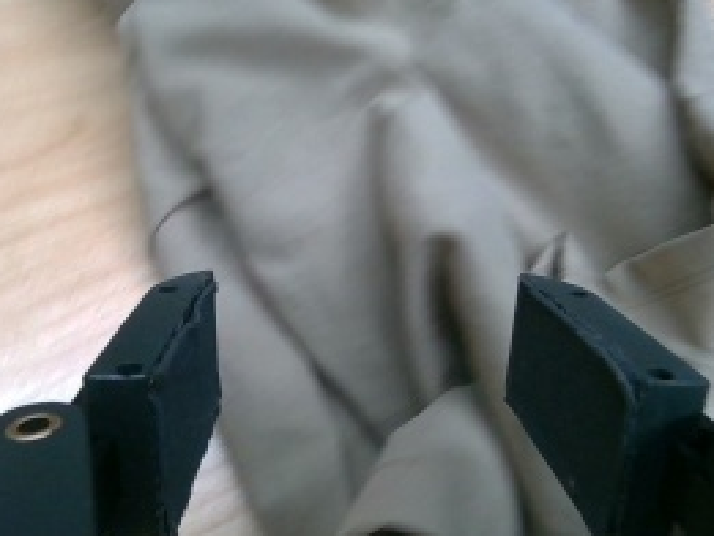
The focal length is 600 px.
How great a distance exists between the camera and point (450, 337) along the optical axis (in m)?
0.18

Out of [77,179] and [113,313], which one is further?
[77,179]

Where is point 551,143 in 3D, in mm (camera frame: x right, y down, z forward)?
(73, -47, 233)

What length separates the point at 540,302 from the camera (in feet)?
0.30

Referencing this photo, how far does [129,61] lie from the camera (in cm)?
21.7

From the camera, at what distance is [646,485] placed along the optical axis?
7.2 cm

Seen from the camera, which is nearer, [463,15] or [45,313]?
[45,313]

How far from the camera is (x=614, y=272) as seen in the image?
0.21m

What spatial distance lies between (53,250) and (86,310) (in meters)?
0.03

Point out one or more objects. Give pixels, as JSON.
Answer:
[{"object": "wrinkled fabric", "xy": [439, 132]}]

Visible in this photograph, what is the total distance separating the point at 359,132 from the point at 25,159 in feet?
0.38

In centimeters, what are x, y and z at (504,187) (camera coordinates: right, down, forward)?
(5.4, -3.0, 22.6)

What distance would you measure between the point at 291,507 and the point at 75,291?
90mm

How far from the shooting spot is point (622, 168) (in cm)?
23.0

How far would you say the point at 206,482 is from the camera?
5.81 inches

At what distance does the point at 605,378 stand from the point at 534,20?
21.6 cm

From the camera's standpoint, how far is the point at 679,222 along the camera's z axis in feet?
0.74
